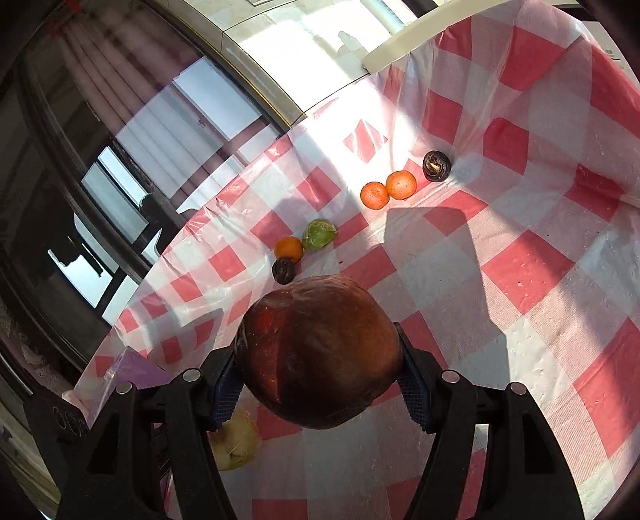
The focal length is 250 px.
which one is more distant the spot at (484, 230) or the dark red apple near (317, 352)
spot at (484, 230)
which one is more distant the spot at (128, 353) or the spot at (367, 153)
spot at (367, 153)
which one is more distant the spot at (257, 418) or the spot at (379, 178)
spot at (379, 178)
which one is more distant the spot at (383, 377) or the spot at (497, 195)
spot at (497, 195)
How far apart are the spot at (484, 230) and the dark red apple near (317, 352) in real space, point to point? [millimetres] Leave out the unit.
185
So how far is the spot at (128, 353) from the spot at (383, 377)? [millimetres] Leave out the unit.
353
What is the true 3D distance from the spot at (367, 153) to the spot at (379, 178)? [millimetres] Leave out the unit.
45
